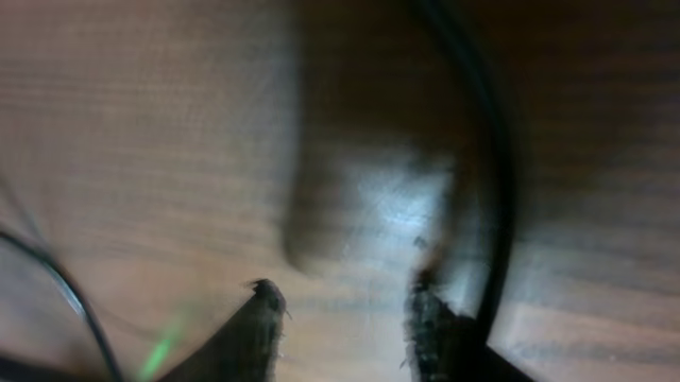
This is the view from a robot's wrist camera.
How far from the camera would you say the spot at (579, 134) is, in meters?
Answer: 0.058 m
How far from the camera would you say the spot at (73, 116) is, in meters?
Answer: 0.091 m
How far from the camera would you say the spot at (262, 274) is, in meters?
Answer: 0.113 m
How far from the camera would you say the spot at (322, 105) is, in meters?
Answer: 0.069 m
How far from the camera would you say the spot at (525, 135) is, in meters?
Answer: 0.061 m
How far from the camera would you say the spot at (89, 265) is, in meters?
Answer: 0.149 m
